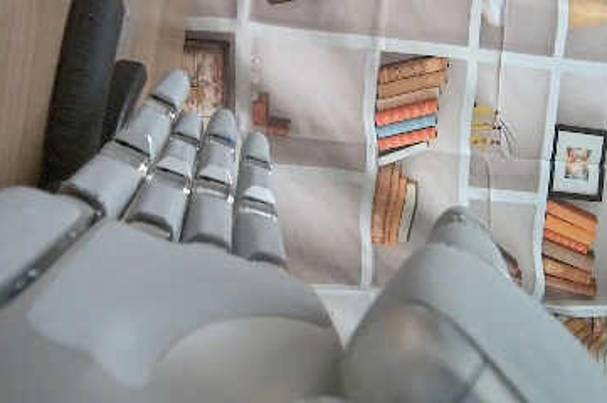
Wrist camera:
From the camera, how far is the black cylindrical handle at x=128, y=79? Approx. 23.8 centimeters
